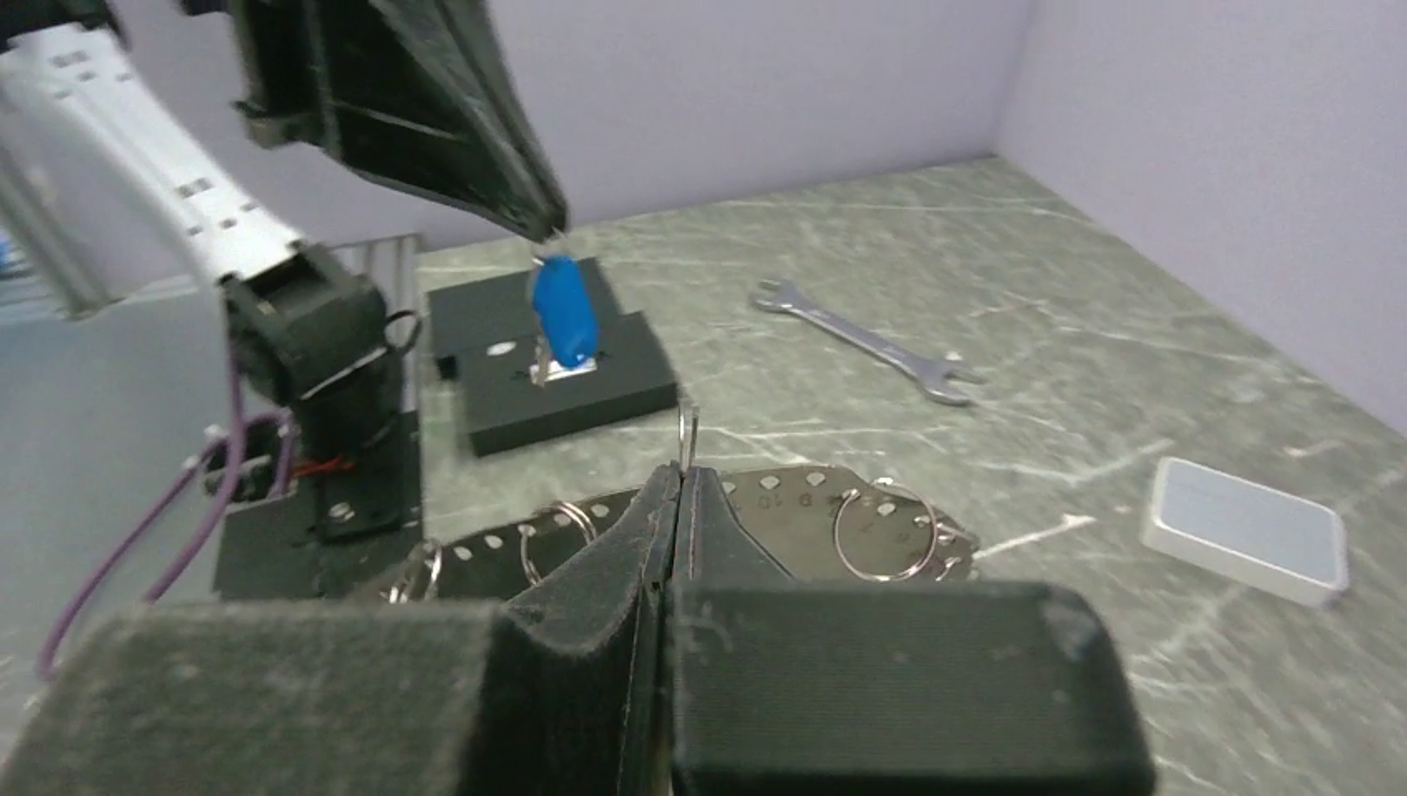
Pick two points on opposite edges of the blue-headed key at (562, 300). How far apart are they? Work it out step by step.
Physical size ≈ 3.9 cm
Endpoints: (560, 254), (567, 368)
Size in the image = √((567 - 560)² + (368 - 254)²) = 114 px
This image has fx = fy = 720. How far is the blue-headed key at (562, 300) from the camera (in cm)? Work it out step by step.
Distance from the camera = focal length × physical size / size in the image = 720 × 3.9 / 114 = 24.6 cm
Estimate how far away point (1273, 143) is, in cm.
58.4
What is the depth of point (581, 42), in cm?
67.7
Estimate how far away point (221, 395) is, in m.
0.576
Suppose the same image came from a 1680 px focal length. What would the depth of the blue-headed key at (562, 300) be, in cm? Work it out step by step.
Distance from the camera = focal length × physical size / size in the image = 1680 × 3.9 / 114 = 57.5 cm
